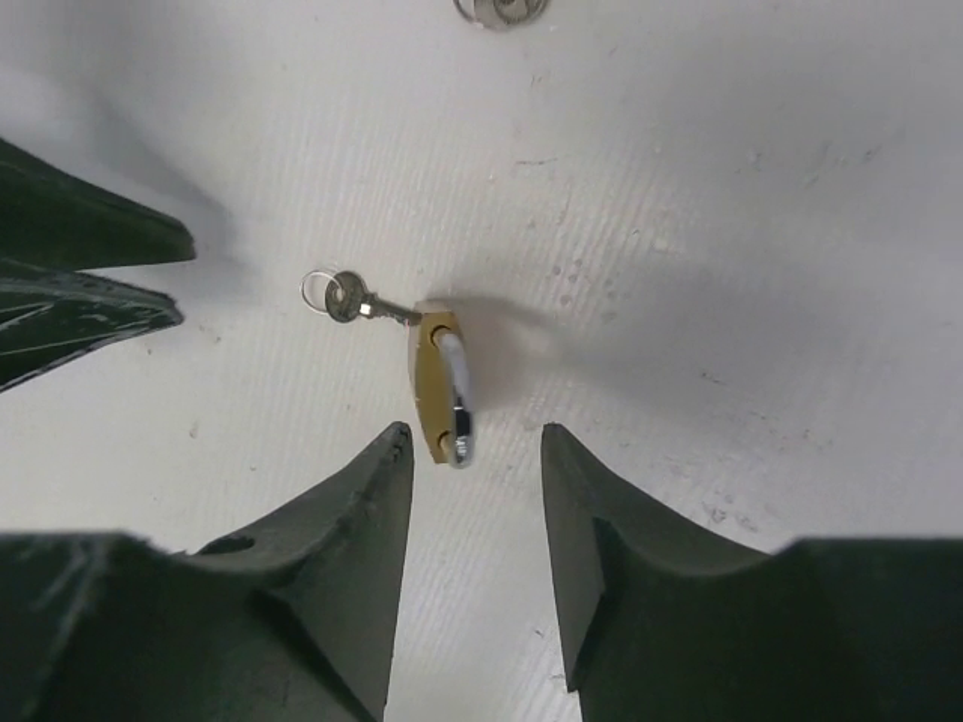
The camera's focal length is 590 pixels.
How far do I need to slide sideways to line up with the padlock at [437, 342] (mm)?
Left: 13 millimetres
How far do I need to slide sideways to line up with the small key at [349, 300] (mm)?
Left: 50 millimetres
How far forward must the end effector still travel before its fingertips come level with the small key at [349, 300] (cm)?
8.2 centimetres
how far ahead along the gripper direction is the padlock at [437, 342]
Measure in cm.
3.7 centimetres
